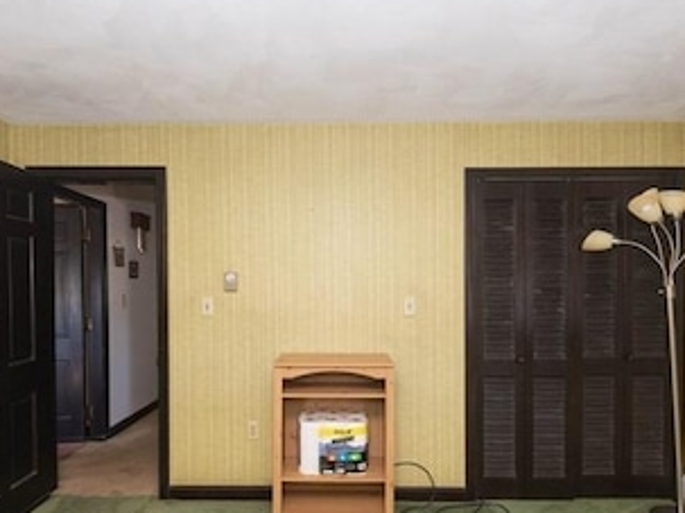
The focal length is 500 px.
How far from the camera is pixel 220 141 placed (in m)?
3.31

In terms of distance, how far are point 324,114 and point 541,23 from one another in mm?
1373

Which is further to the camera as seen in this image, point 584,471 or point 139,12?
point 584,471

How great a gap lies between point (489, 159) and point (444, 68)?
945 mm

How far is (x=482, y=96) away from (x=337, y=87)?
0.81m

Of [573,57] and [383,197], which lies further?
[383,197]

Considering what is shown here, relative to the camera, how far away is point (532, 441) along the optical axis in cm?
313

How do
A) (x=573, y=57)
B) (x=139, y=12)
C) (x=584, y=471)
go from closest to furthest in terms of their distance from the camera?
1. (x=139, y=12)
2. (x=573, y=57)
3. (x=584, y=471)

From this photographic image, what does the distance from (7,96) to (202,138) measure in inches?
41.7

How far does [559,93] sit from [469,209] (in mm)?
801

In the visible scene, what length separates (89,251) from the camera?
177 inches

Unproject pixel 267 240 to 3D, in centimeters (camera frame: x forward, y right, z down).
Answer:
(327, -49, -8)

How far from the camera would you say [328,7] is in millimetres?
1988

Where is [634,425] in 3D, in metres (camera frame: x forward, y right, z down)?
(3.15, 1.87, 1.11)

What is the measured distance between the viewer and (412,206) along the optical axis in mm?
3284

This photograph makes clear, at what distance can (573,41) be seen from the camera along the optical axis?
7.46 feet

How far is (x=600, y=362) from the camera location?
3.18 meters

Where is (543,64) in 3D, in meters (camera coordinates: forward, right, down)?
(2.49, 0.95, -0.88)

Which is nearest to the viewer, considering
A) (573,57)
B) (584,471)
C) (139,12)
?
(139,12)

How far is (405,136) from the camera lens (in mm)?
3319

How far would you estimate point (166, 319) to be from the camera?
3218mm

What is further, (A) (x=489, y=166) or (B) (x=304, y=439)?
(A) (x=489, y=166)

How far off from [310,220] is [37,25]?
5.61ft
